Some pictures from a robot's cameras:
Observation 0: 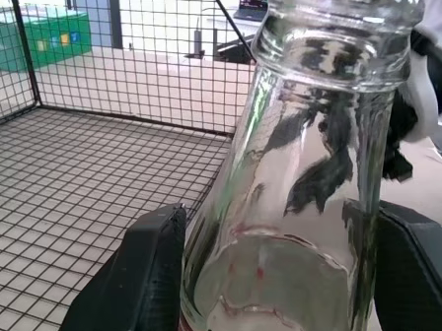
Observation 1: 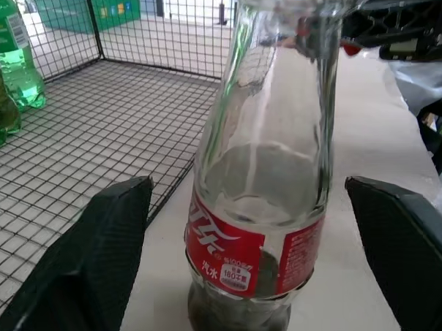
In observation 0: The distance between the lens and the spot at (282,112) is 8.4 cm.
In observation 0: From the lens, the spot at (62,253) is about 26.2 cm away.
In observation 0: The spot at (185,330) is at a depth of 9.2 cm.
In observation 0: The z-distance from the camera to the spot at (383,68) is 7.8 cm.
